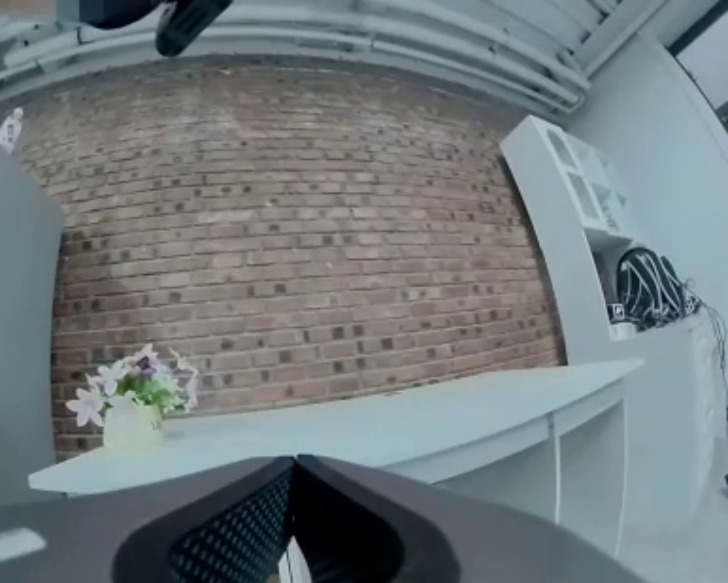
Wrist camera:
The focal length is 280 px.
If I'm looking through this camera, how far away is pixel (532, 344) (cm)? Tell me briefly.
From where the picture was taken, pixel (532, 344) is about 127.4 centimetres away.
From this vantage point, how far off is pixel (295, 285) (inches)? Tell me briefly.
From the viewpoint of this photo, pixel (295, 285) is 37.5 inches away.
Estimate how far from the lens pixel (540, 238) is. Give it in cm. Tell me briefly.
From the lens, pixel (540, 238) is about 137.9 centimetres away.
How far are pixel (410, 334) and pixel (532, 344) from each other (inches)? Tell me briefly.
Pixel (410, 334) and pixel (532, 344) sit about 26.1 inches from each other.
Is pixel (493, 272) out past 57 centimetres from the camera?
Yes.
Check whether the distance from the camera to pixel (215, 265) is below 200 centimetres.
Yes.
